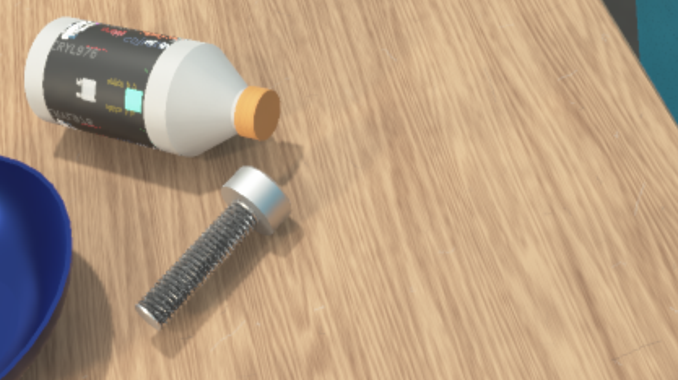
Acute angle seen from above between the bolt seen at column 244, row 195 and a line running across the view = 50 degrees
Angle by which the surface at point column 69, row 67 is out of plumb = 59 degrees
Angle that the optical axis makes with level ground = 50 degrees
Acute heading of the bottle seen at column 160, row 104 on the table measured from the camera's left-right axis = 26 degrees
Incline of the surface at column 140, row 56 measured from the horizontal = 3 degrees
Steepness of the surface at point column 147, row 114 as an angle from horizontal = 60 degrees
